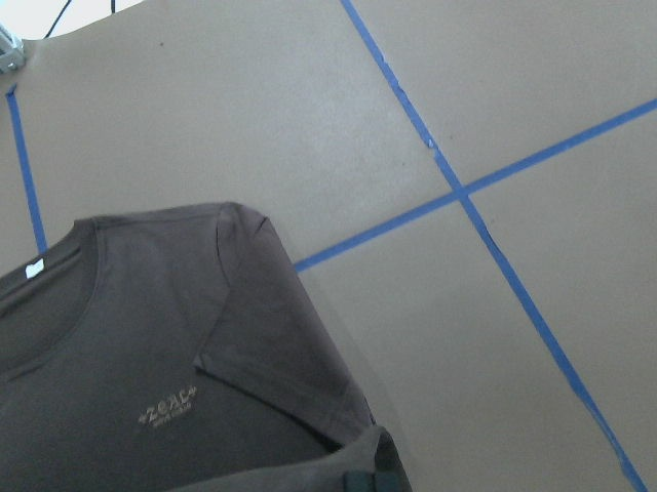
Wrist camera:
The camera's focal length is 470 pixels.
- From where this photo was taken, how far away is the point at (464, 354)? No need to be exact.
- roughly 40 cm
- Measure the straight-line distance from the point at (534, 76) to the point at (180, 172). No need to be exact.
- roughly 38 cm
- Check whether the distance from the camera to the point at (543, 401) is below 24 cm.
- no
